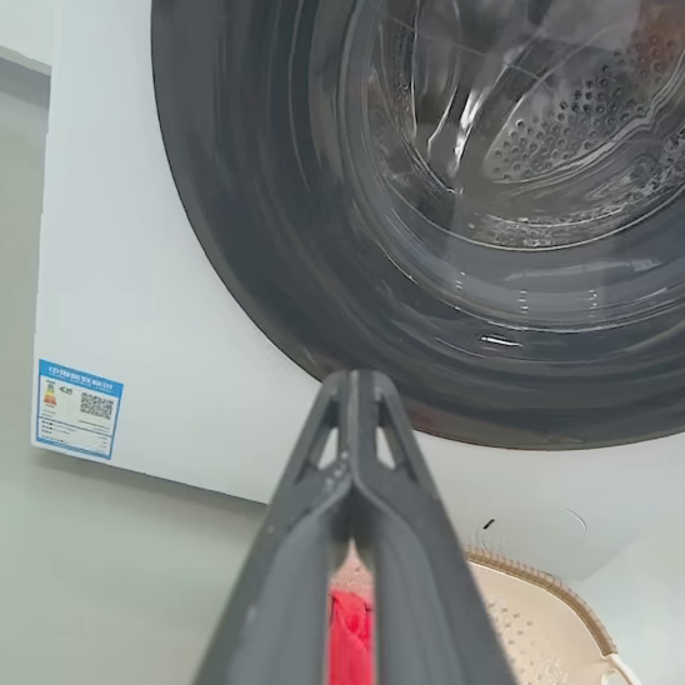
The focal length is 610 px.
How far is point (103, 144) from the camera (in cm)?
36.1
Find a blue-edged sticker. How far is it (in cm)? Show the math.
Pixel: (76, 395)
Edge pixels: (36, 401), (117, 418)
Size in pixels = √((117 − 36)² + (418 − 401)²) = 83 px
Physical size ≈ 6.9 cm
Depth = focal length × physical size ÷ size in pixels = 610 × 6.9 ÷ 83 = 50.7 cm
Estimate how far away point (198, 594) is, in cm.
54.7
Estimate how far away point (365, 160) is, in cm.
37.7
